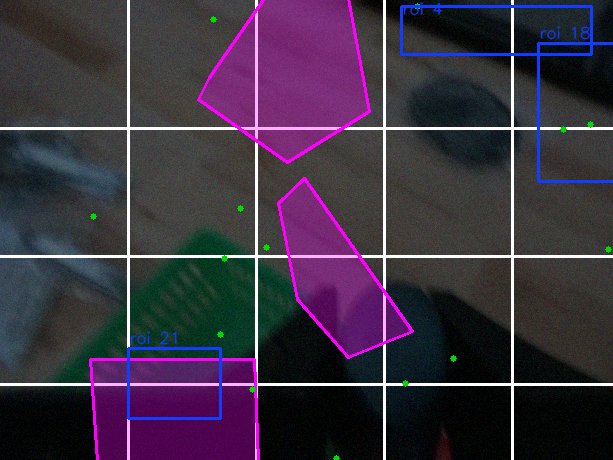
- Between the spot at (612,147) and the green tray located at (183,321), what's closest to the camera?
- The green tray located at (183,321).
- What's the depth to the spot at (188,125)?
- About 34.9 cm.
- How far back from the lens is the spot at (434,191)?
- About 30.1 cm.
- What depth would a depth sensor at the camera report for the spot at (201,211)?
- About 30.5 cm.
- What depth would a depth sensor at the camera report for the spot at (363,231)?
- About 28.8 cm.
